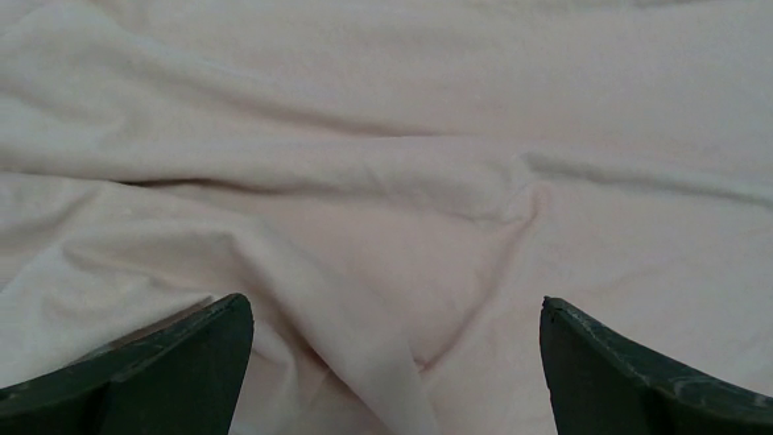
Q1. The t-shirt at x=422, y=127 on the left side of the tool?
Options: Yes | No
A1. No

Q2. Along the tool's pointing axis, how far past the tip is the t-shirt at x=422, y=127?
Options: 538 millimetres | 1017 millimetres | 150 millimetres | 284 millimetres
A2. 150 millimetres

